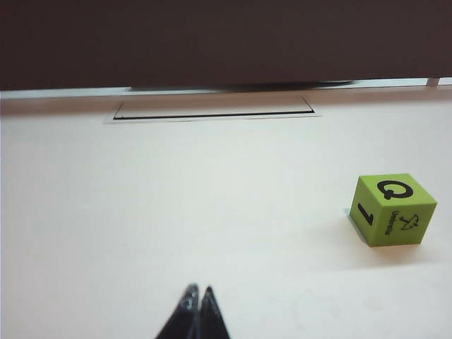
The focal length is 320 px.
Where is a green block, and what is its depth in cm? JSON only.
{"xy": [391, 212], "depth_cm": 29.1}
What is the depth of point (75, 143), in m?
0.515
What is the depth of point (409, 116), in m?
0.599
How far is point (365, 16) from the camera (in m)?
0.647
